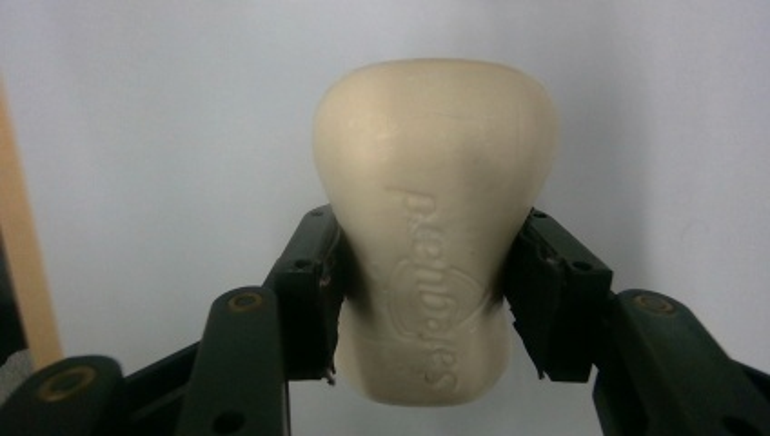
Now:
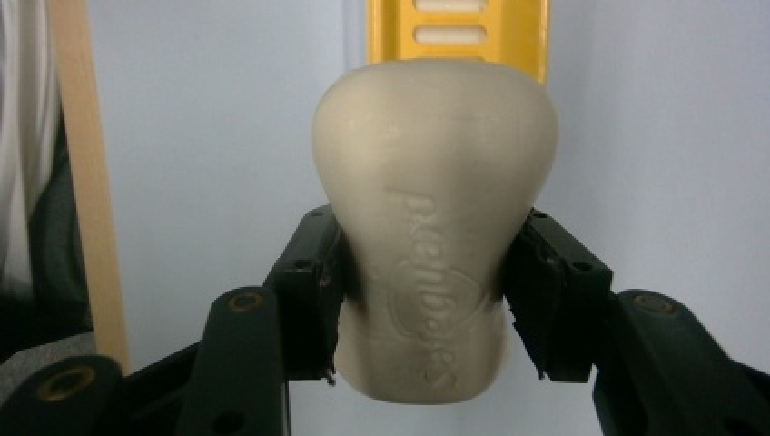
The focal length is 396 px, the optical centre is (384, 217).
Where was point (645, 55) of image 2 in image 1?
out of view
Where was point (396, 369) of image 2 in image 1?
moved
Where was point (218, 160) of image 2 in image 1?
[177, 42]
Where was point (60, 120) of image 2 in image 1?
out of view
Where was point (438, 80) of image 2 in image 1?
moved
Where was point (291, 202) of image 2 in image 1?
[292, 97]
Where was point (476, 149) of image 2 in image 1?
moved
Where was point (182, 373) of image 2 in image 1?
on the gripper
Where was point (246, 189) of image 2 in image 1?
[222, 84]
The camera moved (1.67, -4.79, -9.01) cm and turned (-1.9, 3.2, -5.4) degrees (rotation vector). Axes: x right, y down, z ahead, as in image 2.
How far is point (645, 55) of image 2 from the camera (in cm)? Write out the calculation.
Match in image 1: out of view, so can't triangulate
Depth by eye ≈ 24.1 cm
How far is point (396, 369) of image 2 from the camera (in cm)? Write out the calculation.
Match in image 1: it moved, so can't triangulate
Depth by eye ≈ 9.1 cm
